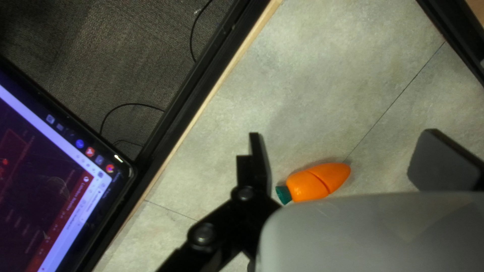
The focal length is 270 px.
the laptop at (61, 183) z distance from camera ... 0.245 m
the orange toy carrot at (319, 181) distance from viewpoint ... 0.270 m
